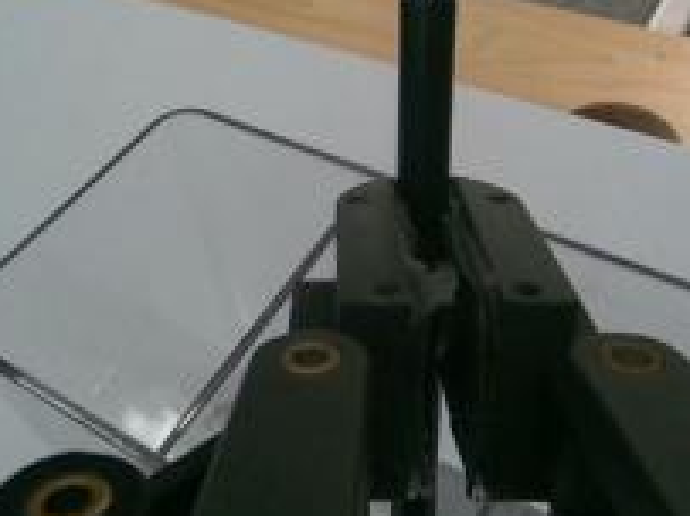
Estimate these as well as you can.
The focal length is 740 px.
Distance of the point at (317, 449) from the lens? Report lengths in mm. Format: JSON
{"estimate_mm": 62}
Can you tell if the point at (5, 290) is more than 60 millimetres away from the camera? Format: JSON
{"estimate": true}
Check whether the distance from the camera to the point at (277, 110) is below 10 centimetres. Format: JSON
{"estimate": false}
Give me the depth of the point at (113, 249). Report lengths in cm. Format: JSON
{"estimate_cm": 14.1}
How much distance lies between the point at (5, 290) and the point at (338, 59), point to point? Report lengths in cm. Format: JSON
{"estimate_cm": 22.5}
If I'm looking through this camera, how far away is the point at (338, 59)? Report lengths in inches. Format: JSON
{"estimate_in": 12.6}
